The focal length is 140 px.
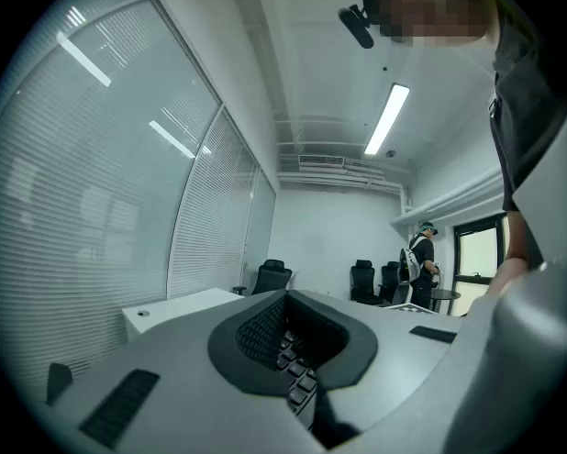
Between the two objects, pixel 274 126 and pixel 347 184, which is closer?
pixel 274 126

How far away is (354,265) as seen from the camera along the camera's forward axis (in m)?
2.204

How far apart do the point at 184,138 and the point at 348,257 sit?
2.526 metres

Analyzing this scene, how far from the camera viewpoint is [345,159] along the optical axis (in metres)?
1.936

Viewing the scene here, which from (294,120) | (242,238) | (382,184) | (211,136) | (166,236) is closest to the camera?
(166,236)

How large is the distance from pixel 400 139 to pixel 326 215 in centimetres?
170.9

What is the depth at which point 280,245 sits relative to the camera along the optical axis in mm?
2268

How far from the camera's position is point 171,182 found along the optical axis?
1.692 feet

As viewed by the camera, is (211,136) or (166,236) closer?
(166,236)

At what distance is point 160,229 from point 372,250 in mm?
2808

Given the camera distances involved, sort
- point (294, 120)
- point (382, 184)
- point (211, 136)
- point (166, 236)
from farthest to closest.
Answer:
point (382, 184)
point (294, 120)
point (211, 136)
point (166, 236)

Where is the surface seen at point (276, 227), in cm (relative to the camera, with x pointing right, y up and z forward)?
(-11.5, -1.6, 230.8)

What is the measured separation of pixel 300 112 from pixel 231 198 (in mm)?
1742

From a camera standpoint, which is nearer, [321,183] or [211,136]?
[211,136]

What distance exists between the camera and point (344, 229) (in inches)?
90.60

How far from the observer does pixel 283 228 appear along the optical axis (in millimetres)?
2308

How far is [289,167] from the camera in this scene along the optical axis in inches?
90.27

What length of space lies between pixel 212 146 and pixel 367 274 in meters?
2.746

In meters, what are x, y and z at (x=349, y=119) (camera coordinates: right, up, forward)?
(0.940, 1.542, 1.569)

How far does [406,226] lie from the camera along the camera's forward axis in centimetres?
225.2

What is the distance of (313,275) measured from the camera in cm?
220.1

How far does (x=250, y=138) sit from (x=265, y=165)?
473 mm

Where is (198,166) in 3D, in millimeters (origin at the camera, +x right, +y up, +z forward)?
(-464, 330, 651)
